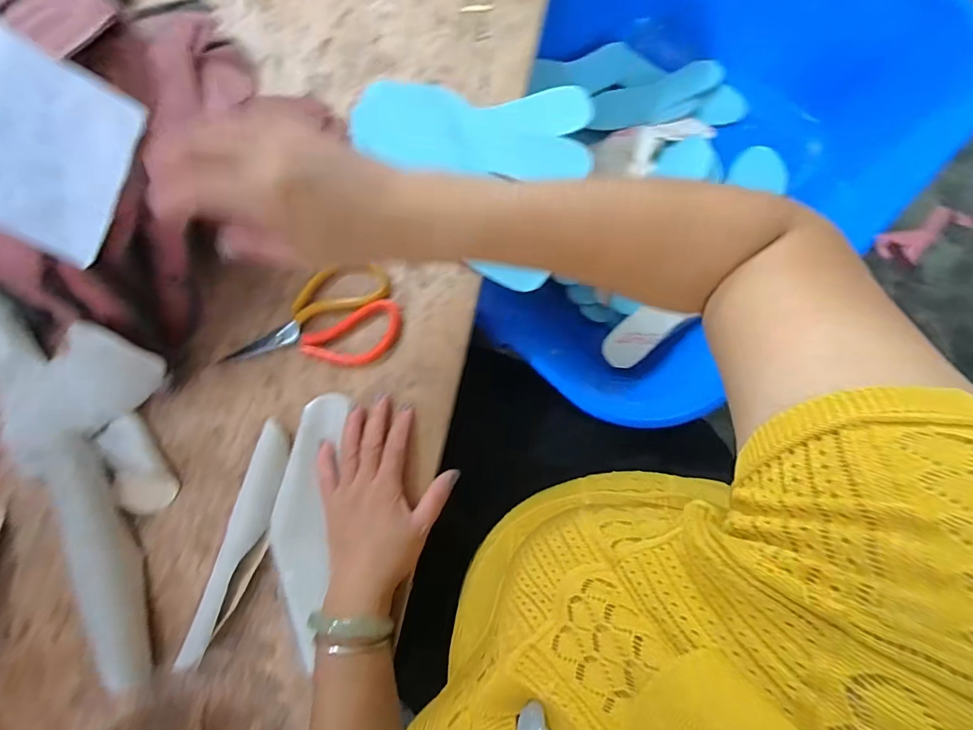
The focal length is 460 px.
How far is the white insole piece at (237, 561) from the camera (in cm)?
44.2
